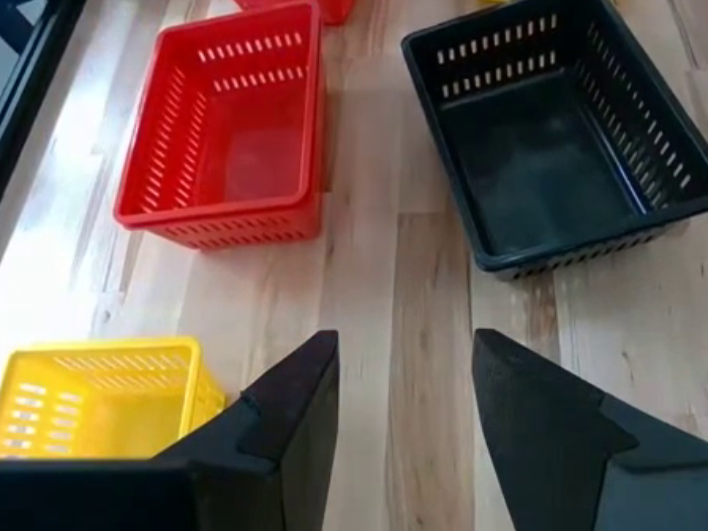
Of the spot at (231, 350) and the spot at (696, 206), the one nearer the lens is the spot at (696, 206).
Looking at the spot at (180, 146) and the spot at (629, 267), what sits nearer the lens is the spot at (629, 267).
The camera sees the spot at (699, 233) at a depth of 0.274m.
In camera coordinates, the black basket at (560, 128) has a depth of 0.323m.
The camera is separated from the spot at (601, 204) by 0.293m.
